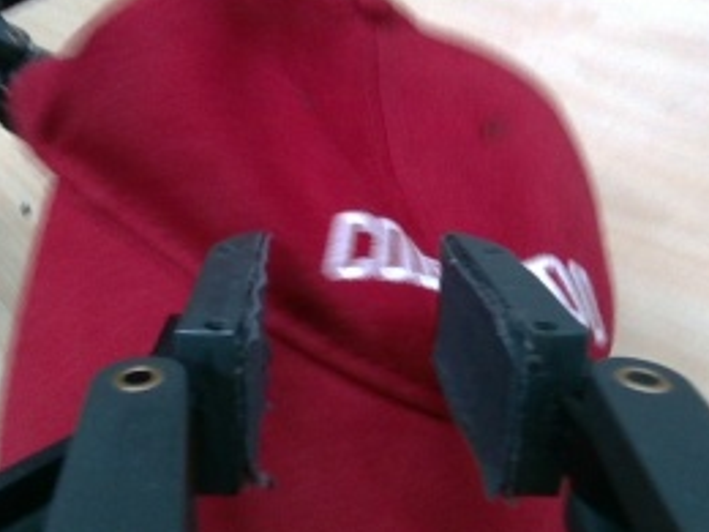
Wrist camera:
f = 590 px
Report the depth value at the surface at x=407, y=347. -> 0.133 m
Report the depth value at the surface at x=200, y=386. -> 0.072 m
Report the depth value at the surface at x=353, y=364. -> 0.132 m
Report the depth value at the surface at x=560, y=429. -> 0.076 m
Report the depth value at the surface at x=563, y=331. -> 0.073 m
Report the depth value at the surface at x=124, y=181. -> 0.148 m
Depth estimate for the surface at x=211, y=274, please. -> 0.090 m
